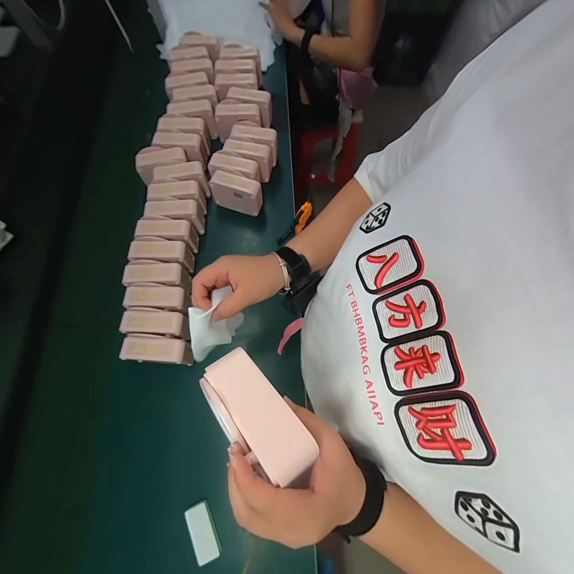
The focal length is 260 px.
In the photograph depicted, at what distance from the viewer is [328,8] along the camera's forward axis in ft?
2.613

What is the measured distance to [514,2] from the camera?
3.865 ft

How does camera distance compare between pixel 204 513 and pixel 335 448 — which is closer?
pixel 335 448

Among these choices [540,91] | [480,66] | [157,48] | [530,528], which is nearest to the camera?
[530,528]

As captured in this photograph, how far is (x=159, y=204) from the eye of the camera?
63.0 cm

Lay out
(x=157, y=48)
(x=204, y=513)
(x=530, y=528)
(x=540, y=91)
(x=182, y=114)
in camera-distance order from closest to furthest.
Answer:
(x=530, y=528) → (x=540, y=91) → (x=204, y=513) → (x=182, y=114) → (x=157, y=48)

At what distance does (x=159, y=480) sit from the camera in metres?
0.580

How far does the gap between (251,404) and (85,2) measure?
1001 mm

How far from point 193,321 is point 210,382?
98mm

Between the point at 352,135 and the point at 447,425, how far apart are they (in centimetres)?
132.5

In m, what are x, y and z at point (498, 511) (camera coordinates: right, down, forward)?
(0.121, 0.129, 0.152)

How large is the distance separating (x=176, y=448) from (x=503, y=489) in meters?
0.657

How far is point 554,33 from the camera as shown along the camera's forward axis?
0.168 meters

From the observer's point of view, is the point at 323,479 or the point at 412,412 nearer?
the point at 412,412

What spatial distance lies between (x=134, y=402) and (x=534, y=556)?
708 mm

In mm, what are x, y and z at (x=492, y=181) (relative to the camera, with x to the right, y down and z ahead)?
(140, -72, 180)

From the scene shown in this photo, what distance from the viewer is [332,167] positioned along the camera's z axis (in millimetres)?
1339

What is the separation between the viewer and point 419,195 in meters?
0.220

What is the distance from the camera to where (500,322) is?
157 millimetres

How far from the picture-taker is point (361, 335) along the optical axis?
0.238 meters

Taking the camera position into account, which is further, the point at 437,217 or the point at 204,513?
the point at 204,513

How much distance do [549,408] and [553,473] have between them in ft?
0.102

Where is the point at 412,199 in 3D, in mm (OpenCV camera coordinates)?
(106, -74, 224)
